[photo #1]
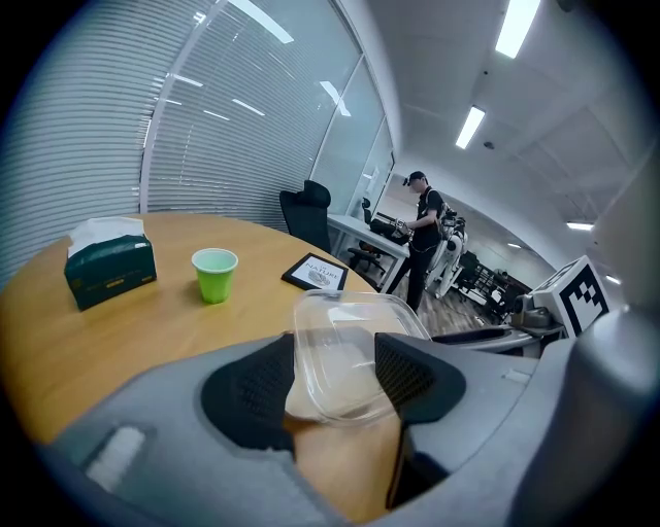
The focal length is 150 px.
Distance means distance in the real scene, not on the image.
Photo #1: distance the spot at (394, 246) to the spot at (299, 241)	103.3 centimeters
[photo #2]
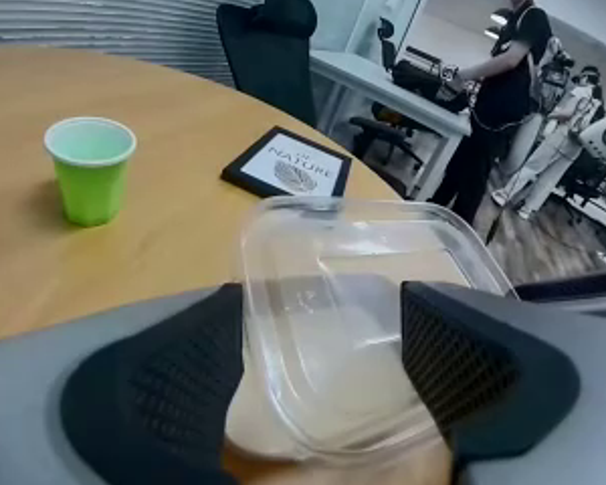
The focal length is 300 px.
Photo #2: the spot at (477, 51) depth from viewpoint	307.1 centimeters
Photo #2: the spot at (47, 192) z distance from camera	24.2 centimeters
